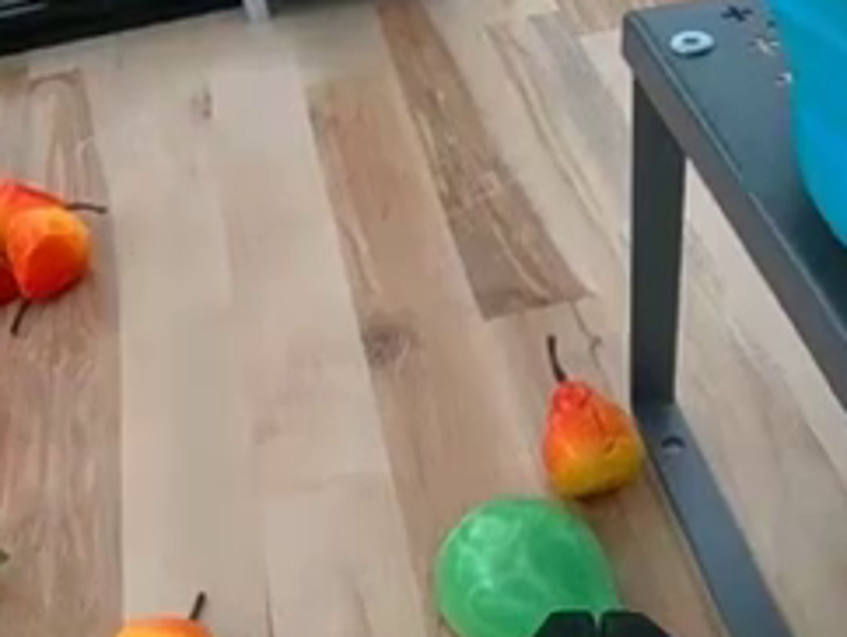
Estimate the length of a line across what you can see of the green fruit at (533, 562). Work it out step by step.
Real size ≈ 4.7 cm
Edges: (439, 607), (591, 536)
Apparent size = √((591 - 439)² + (607 - 536)²) = 168 px
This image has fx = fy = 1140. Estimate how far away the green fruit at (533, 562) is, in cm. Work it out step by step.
Distance = focal length × real size / apparent size = 1140 × 4.7 / 168 = 31.9 cm
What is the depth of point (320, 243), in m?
0.455
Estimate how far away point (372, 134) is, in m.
0.506
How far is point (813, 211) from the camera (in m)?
0.212
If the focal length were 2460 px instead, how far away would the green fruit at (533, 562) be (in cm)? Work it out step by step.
Distance = focal length × real size / apparent size = 2460 × 4.7 / 168 = 68.8 cm
